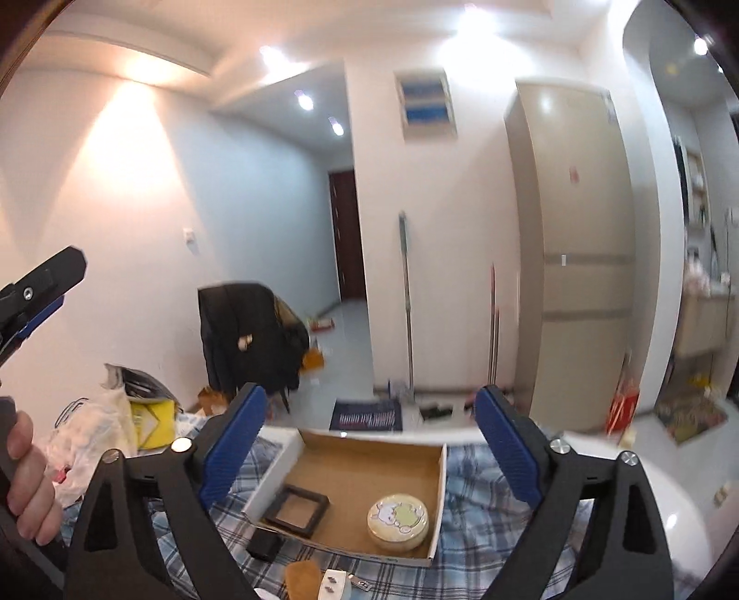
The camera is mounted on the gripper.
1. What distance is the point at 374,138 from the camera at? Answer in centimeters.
About 151.3 centimeters
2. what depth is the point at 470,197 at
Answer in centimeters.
About 146.2 centimeters
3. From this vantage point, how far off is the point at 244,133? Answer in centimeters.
About 224.6 centimeters
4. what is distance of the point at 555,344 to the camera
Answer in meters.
About 1.075 meters
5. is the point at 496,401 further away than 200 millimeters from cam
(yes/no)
No
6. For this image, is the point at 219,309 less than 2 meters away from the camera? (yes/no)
Yes
